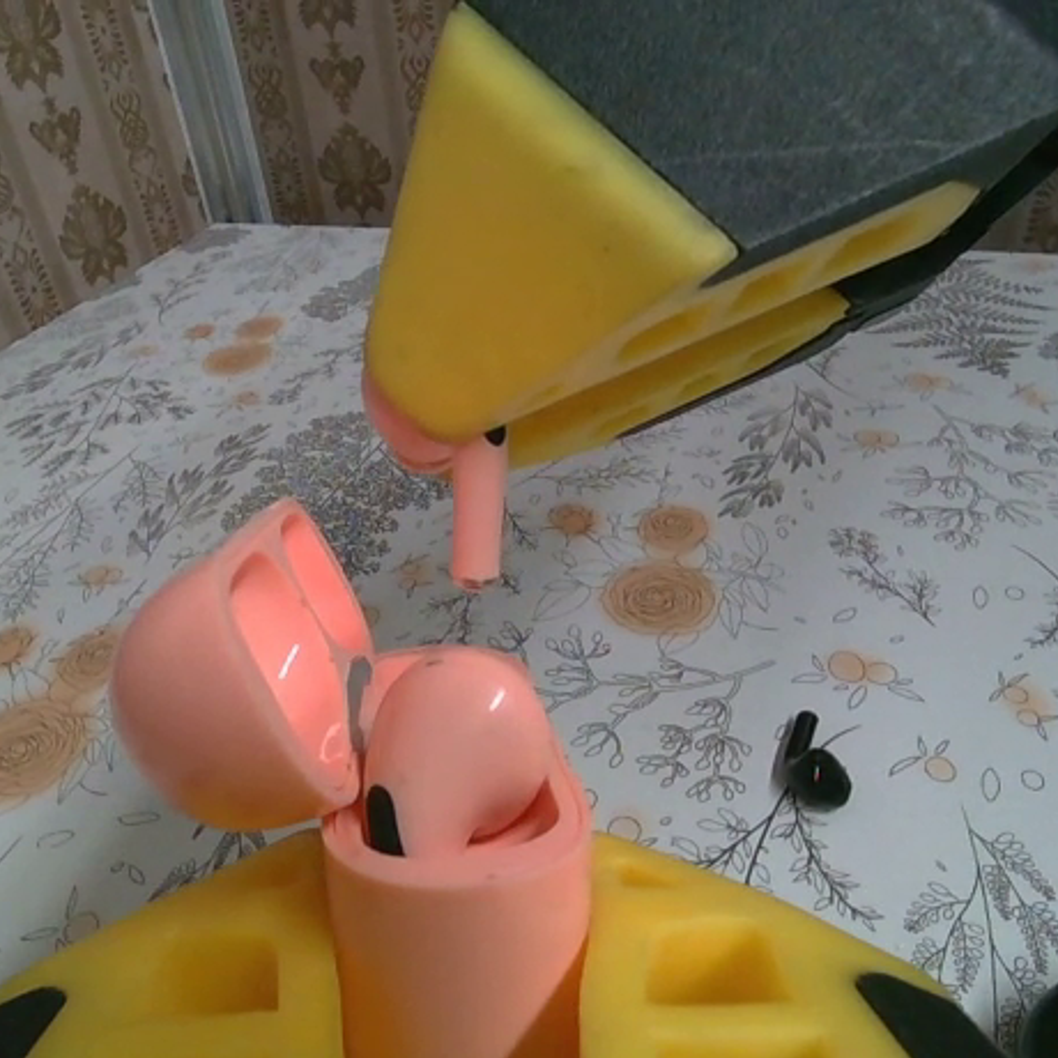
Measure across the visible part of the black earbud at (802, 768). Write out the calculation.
True size ≈ 1.6 cm
Endpoints: (778, 782), (830, 753)
Size in the image = √((830 - 778)² + (782 - 753)²) = 60 px
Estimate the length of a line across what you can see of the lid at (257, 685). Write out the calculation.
True size ≈ 2.0 cm
Endpoints: (177, 578), (347, 804)
Size in the image = √((347 - 177)² + (804 - 578)²) = 283 px
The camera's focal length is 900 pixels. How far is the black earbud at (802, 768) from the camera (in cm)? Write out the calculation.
Depth = focal length · true size / size in the image = 900 · 1.6 / 60 = 24.0 cm
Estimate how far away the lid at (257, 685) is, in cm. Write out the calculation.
Depth = focal length · true size / size in the image = 900 · 2.0 / 283 = 6.4 cm
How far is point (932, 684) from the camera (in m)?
0.27
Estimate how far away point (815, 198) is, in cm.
7.6
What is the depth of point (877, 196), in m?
0.08
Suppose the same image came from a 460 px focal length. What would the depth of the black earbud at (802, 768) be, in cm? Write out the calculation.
Depth = focal length · true size / size in the image = 460 · 1.6 / 60 = 12.3 cm
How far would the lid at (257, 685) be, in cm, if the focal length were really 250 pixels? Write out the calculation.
Depth = focal length · true size / size in the image = 250 · 2.0 / 283 = 1.8 cm
